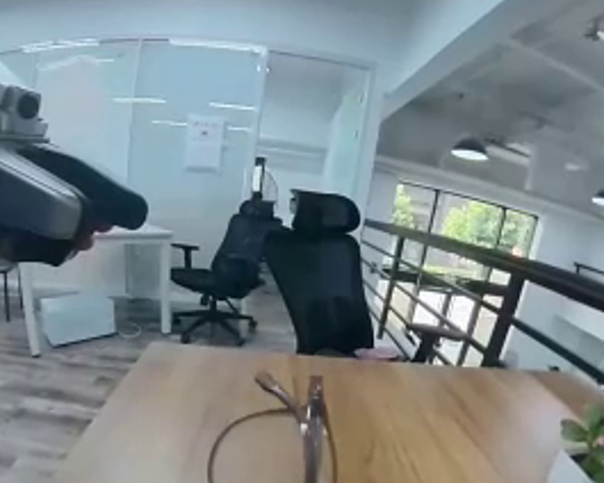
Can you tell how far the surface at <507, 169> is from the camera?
Along the camera's viewing axis, the surface at <507, 169> is 5.33 meters out.
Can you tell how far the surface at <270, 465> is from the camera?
Along the camera's viewing axis, the surface at <270, 465> is 0.32 meters out.
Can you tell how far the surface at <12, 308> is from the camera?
Along the camera's viewing axis, the surface at <12, 308> is 2.45 meters out.
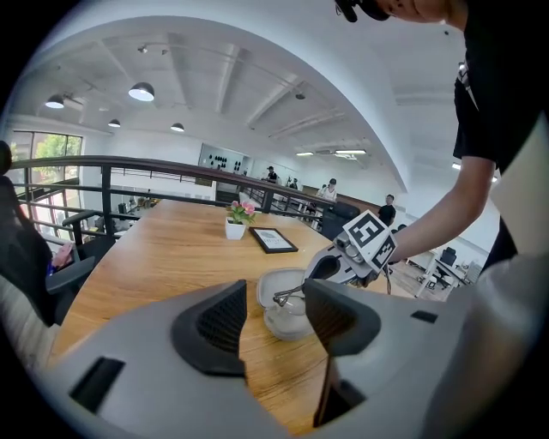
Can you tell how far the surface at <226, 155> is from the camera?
Along the camera's viewing axis, the surface at <226, 155> is 4.89 meters out.
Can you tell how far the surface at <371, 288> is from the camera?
Along the camera's viewing axis, the surface at <371, 288> is 0.39 meters out.
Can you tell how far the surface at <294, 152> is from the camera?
Along the camera's viewing axis, the surface at <294, 152> is 5.62 meters out.
